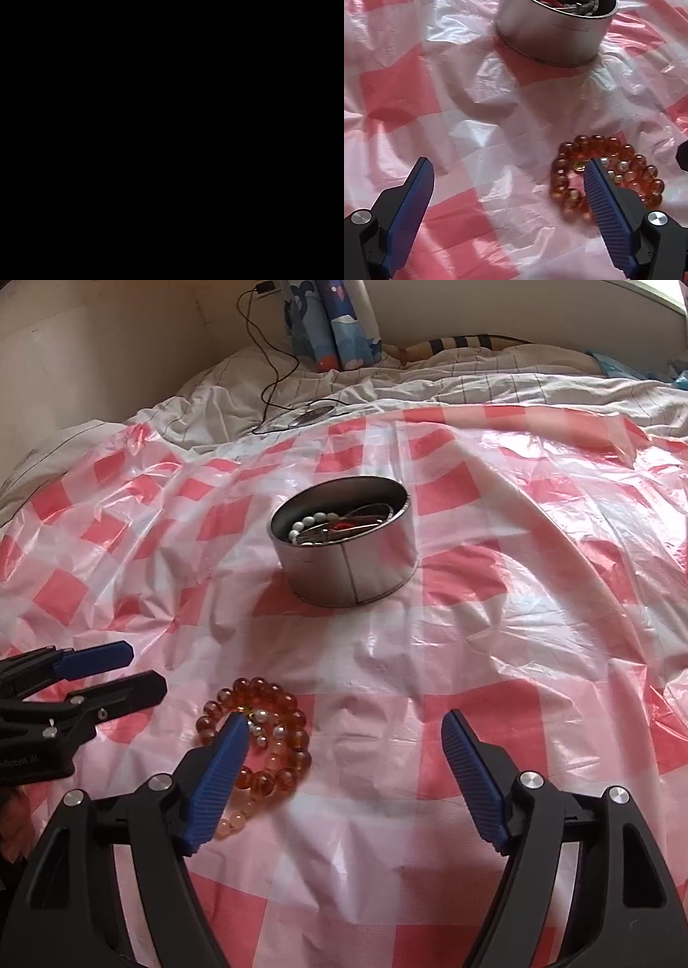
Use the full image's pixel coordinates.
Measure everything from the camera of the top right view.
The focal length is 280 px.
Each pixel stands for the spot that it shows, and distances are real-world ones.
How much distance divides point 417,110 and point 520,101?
0.221ft

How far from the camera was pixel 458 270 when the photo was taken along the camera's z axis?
122 mm

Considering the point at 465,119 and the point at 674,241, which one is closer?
the point at 674,241

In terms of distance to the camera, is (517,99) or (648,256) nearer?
(648,256)

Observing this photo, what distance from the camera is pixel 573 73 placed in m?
0.206

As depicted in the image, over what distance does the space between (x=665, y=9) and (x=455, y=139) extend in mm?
263

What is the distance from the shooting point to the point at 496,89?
7.26 inches

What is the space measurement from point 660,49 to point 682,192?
0.143 metres

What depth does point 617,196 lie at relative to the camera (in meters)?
0.093

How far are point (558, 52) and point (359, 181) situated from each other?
0.527 feet

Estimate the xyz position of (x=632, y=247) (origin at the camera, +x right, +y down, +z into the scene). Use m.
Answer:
(0.034, 0.033, 0.074)

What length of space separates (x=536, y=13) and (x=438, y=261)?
163 mm

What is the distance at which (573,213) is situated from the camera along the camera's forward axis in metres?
0.156

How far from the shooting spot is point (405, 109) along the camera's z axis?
0.170 m

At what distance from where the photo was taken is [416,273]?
0.114m

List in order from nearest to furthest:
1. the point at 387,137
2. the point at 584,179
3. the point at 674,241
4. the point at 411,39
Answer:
1. the point at 674,241
2. the point at 584,179
3. the point at 387,137
4. the point at 411,39

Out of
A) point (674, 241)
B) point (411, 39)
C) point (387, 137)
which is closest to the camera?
point (674, 241)

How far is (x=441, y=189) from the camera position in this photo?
0.151 m

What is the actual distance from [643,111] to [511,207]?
0.413 ft

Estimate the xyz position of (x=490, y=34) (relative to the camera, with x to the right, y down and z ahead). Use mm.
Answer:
(-20, -82, 207)

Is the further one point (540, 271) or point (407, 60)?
point (407, 60)

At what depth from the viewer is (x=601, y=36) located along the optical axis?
0.197 meters

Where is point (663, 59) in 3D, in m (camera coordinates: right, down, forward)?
(0.142, -0.071, 0.232)
